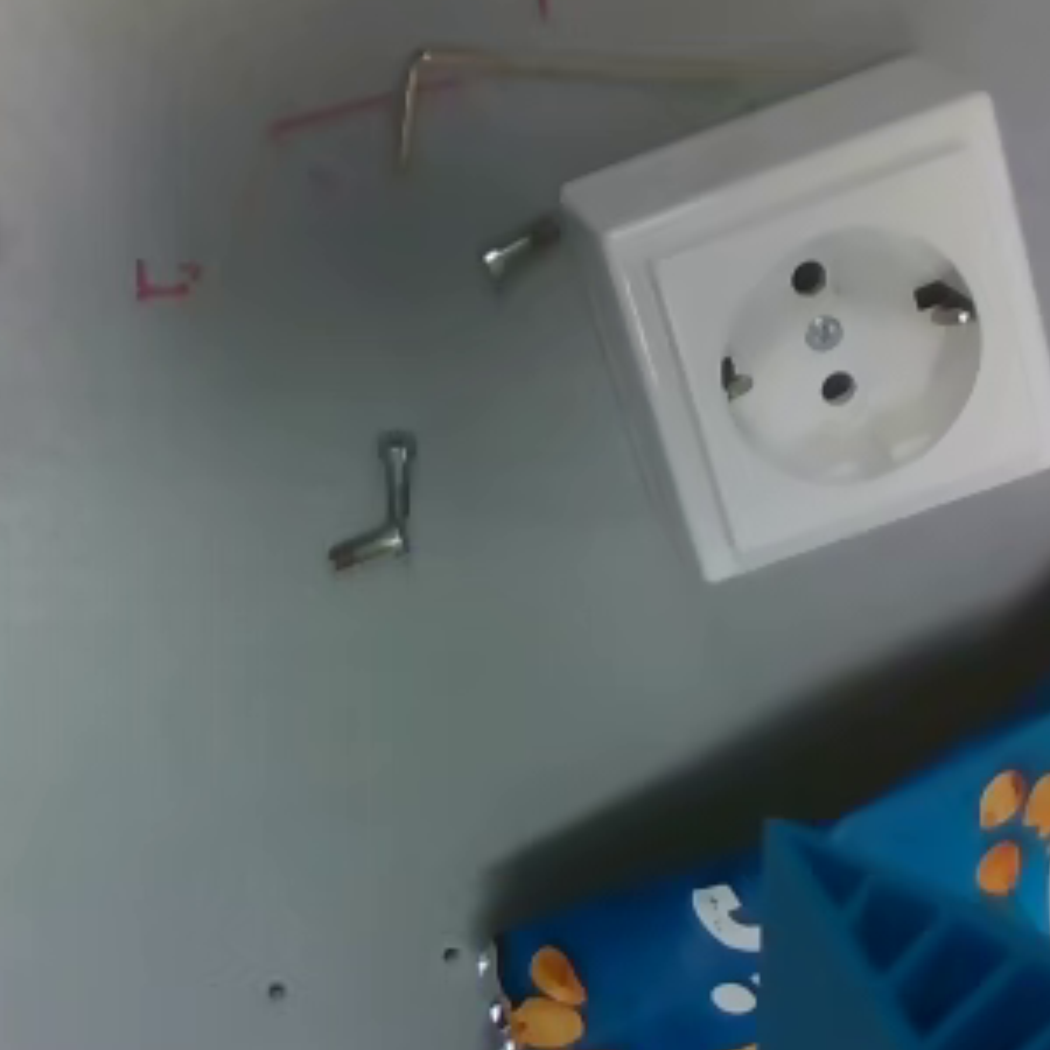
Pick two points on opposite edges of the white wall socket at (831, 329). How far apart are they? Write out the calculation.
Real size: about 7.1 cm
Edge pixels: (757, 112), (895, 516)
Size in pixels = sqrt((895 - 757)^2 + (516 - 112)^2) = 427 px
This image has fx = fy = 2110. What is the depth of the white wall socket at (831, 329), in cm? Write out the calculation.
Depth = focal length * real size / size in pixels = 2110 * 7.1 / 427 = 35.1 cm
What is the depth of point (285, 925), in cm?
42.5
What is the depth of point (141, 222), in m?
0.36
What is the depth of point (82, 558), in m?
0.39
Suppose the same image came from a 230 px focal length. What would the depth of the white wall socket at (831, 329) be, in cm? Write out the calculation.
Depth = focal length * real size / size in pixels = 230 * 7.1 / 427 = 3.8 cm
